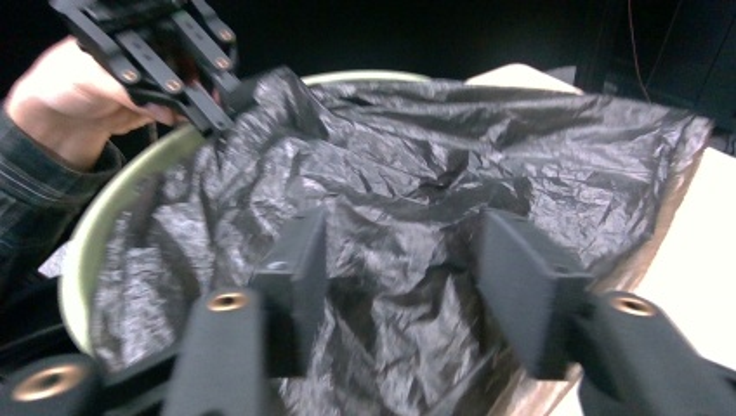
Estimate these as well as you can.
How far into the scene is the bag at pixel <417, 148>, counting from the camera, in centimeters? 16.9 cm.
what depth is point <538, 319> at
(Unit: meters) 0.070 m.
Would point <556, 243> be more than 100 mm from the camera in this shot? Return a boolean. False
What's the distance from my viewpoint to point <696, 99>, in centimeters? 132.4 cm.
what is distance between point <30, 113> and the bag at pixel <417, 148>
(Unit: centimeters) 26.8 cm.
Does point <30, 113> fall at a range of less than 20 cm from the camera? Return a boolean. False
